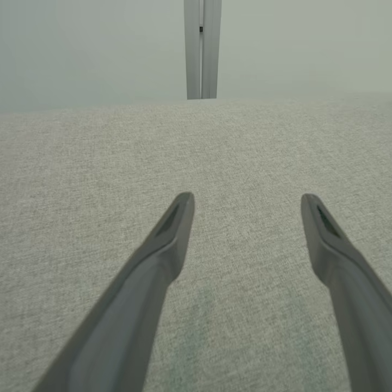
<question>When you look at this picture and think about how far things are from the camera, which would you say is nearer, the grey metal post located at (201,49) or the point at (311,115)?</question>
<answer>The point at (311,115)</answer>
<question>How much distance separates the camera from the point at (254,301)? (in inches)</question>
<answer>About 5 in</answer>
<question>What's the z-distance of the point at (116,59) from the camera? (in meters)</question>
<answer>About 0.57 m</answer>
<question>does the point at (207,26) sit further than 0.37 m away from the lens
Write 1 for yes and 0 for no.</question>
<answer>1</answer>
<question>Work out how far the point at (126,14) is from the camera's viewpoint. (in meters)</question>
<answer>About 0.52 m</answer>
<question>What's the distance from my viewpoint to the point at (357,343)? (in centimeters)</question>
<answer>About 6 cm</answer>
